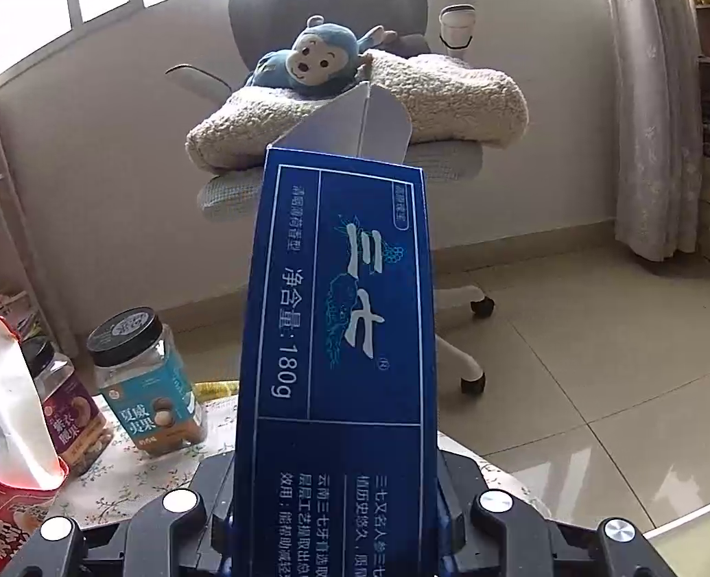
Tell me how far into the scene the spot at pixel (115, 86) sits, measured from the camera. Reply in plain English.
The estimated depth of the spot at pixel (115, 86) from the camera is 102.7 cm.

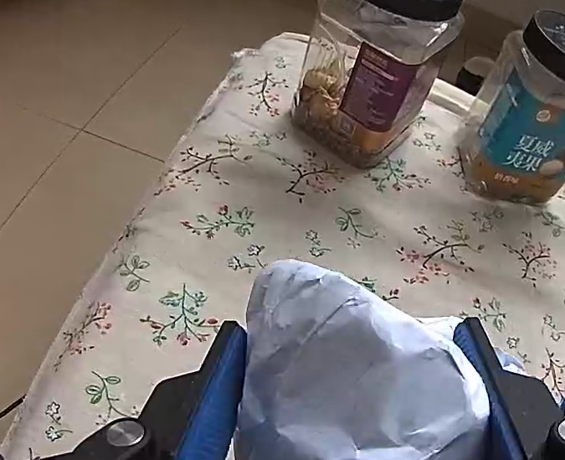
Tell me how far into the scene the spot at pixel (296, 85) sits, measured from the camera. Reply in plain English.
The estimated depth of the spot at pixel (296, 85) from the camera is 47.9 cm.

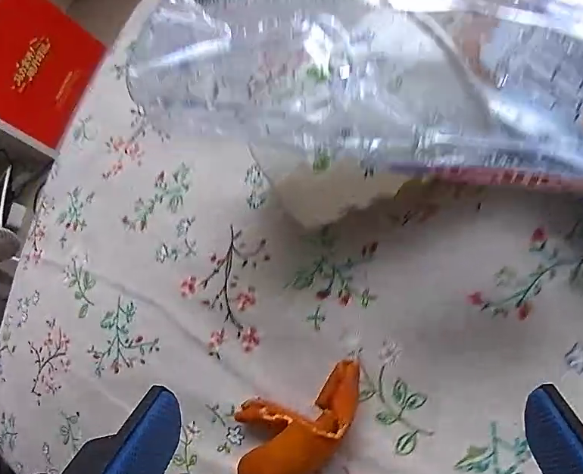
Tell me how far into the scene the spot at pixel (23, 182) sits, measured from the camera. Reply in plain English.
The estimated depth of the spot at pixel (23, 182) from the camera is 86.8 cm.

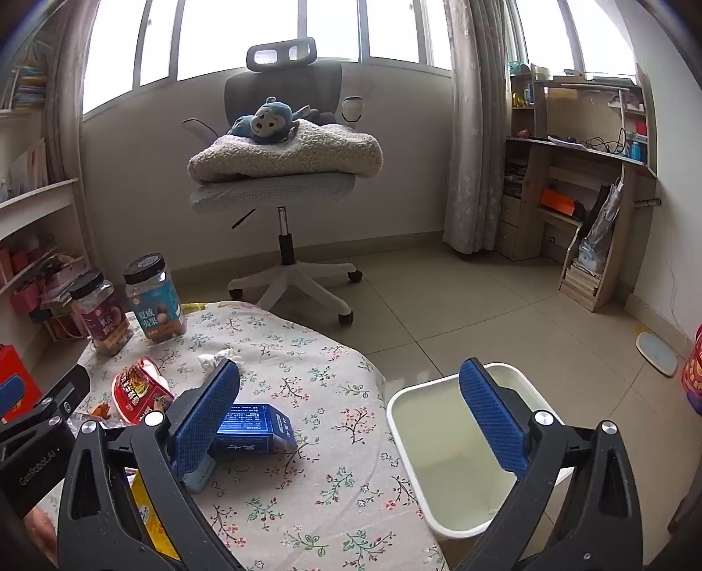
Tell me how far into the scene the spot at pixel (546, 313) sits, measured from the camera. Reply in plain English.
The estimated depth of the spot at pixel (546, 313) from the camera is 91.0 cm.

